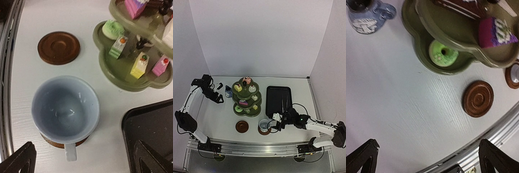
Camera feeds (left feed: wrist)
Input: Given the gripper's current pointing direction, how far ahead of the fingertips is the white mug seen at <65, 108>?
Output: 11.2 cm.
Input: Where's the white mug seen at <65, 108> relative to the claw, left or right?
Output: Left.
